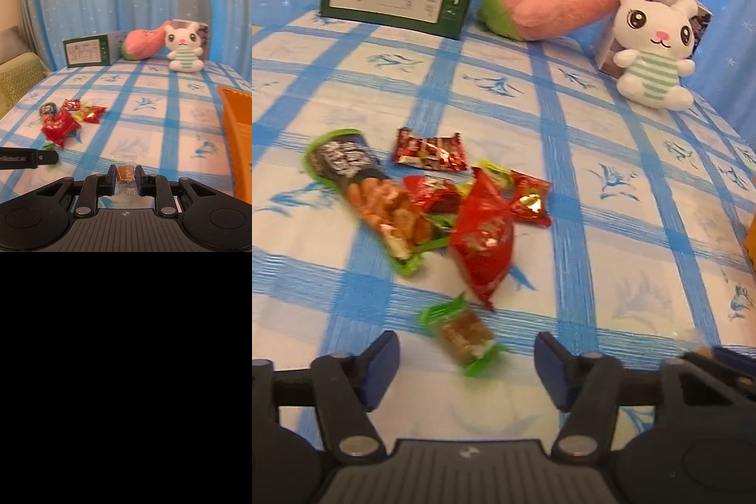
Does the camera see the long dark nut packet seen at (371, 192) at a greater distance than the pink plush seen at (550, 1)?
No.
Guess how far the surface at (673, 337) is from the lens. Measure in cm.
23.8 cm.
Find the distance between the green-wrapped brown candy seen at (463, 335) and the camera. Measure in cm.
17.5 cm.
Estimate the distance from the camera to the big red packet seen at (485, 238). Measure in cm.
18.5 cm.
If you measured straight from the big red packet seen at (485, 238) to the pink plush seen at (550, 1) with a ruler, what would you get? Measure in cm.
44.4 cm.
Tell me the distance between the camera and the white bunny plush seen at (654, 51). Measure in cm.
43.9 cm.
